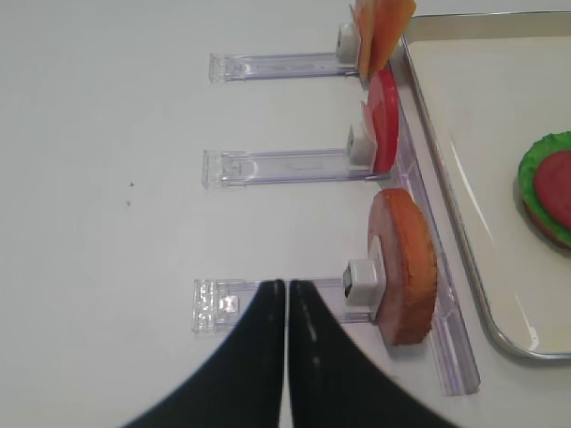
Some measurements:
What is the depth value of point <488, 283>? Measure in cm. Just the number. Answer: 28.1
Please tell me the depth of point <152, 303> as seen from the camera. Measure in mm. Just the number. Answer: 278
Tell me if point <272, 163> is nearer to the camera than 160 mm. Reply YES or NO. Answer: NO
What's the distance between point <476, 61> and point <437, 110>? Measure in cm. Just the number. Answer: 7.3
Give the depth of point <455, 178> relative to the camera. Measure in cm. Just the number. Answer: 32.3
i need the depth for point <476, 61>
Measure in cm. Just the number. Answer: 39.1
